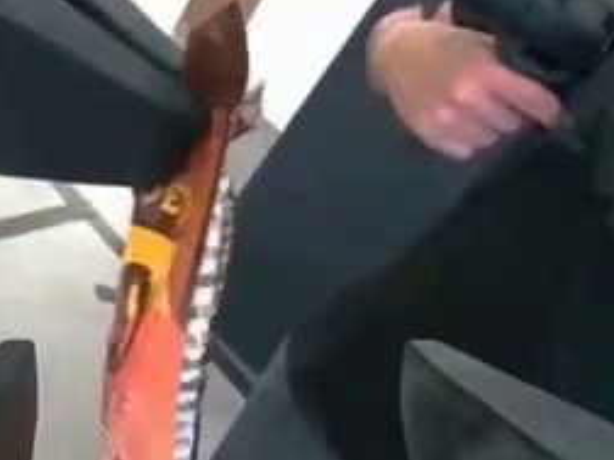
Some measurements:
**Question:** How far away from the viewer does the surface at (69, 422) sit? Tell me briefly.
**Answer:** I'd say 1.714 m.

**Question:** how far away is the surface at (205, 171) from the camera in this shot
Tell me briefly.
**Answer:** Its depth is about 0.120 m.

**Question:** How far away does the surface at (595, 283) sit from the point where this was shot? Tell me briefly.
**Answer:** About 0.703 m.

**Question:** Which is nearer to the camera, would you say: the surface at (532, 449) or the surface at (364, 320)? Tell me briefly.
**Answer:** It looks like the surface at (532, 449) is nearer.

